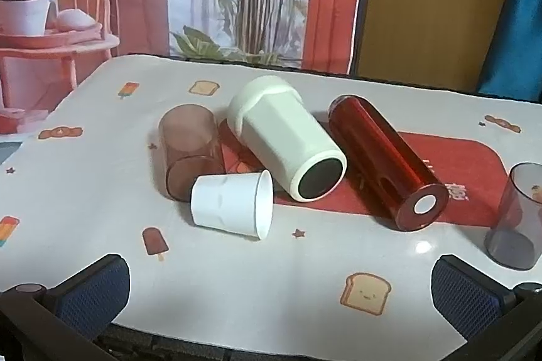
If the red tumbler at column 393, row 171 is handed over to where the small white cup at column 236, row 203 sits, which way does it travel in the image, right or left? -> left
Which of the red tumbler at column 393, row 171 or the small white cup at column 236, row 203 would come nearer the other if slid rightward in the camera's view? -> the small white cup
